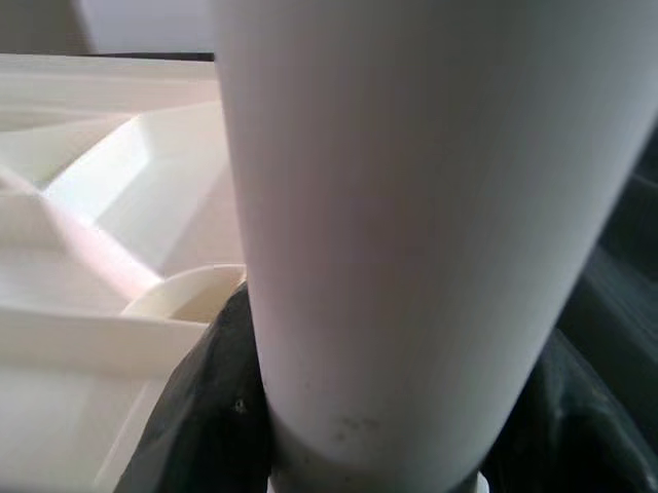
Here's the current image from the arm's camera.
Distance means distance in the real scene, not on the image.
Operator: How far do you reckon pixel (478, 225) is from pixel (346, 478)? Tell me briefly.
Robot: 4.0 cm
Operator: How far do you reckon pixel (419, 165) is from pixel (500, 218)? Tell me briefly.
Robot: 1.2 cm
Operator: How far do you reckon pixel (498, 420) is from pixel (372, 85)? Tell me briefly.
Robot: 4.9 cm
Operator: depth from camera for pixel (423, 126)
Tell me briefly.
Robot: 4.3 cm from the camera.
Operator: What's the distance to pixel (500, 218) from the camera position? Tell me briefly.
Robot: 4.9 cm from the camera.
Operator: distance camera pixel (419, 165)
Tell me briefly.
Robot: About 4.5 cm from the camera.
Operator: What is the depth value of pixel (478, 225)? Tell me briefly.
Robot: 4.9 cm, roughly.
